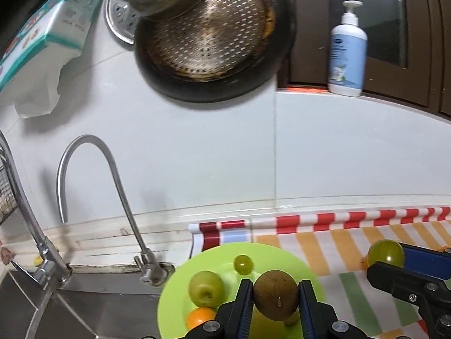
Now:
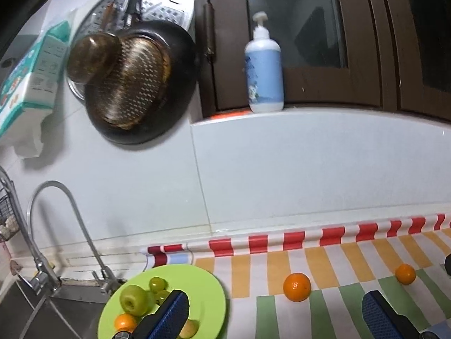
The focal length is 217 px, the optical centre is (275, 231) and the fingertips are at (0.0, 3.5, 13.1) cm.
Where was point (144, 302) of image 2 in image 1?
[222, 290]
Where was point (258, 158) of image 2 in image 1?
[335, 137]
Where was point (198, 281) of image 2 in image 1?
[280, 259]
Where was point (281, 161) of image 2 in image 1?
[354, 144]
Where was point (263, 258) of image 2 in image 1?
[328, 235]
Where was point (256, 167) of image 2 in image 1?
[332, 146]
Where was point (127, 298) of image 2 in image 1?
[202, 288]
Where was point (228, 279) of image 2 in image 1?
[303, 257]
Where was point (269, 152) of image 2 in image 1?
[346, 133]
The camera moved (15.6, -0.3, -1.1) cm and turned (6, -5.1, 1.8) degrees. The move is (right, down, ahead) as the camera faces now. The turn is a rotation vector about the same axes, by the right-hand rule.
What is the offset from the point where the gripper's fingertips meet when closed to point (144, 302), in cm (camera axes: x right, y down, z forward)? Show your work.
In image 1: (222, 290)
Lens distortion: too large to triangulate
Depth ≈ 27.1 cm
Right of the camera ≈ -19.8 cm
Down from the camera ≈ 10.7 cm
From the fingertips = (right, down, depth) − fingertips = (-19.8, 10.7, 27.1) − (0.0, 3.5, 13.1) = (-19.8, 7.2, 14.0) cm
Between the fingers? no
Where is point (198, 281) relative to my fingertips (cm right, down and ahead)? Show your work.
In image 1: (280, 259)
Lens distortion: small
With the camera's turn undone = (280, 259) rotated by (-6, 5.1, -1.8) degrees = (301, 282)
Shift in x = 301 − 198 = 103 px
Pixels from centre = 301 − 275 = 26 px
Depth = (focal length × move right − pixels from centre × move ahead) / shift = (217 × 15.6 − 26 × (-1.1)) / 103 = (3385.2 − (-28.6)) / 103 = 3413.8 / 103 = 33.1 cm
Right of the camera ≈ -12.5 cm
Down from the camera ≈ 8.2 cm
From the fingertips = (right, down, depth) − fingertips = (-12.5, 8.2, 33.1) − (0.0, 3.5, 13.1) = (-12.5, 4.7, 20.0) cm
Between the fingers? no
